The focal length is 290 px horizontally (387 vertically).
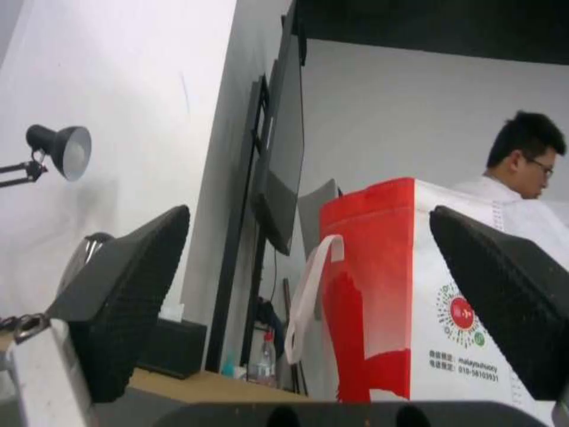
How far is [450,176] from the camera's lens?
275.0cm

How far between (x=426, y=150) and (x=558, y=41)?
1.498 m

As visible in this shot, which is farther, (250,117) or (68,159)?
(250,117)

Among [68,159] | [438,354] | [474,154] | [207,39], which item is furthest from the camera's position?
[474,154]

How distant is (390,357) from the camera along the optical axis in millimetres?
267

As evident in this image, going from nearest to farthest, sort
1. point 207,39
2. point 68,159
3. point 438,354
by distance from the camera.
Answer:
point 438,354 → point 68,159 → point 207,39

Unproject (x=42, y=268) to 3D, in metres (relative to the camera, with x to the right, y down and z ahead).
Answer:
(-0.834, 0.151, 0.988)

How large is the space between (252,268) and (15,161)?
965 millimetres

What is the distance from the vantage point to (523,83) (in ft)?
9.135

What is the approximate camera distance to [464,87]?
2858mm

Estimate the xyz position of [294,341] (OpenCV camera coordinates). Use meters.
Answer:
(0.015, 0.134, 0.392)

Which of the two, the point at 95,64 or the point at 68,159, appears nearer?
the point at 68,159

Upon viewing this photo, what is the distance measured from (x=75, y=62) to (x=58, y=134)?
15.80 inches

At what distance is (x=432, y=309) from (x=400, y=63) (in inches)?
124.63

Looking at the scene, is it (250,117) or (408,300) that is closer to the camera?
(408,300)

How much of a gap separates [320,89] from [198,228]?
7.949 feet

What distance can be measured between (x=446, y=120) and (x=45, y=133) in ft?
10.174

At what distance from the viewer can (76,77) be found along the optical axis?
1038mm

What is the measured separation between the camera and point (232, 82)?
1046mm

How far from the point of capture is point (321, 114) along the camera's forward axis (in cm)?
299.4

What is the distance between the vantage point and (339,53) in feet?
10.133

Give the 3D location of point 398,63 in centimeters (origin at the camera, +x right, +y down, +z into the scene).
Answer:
(119.9, -114.6, 298.2)

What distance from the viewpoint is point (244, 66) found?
1.151m
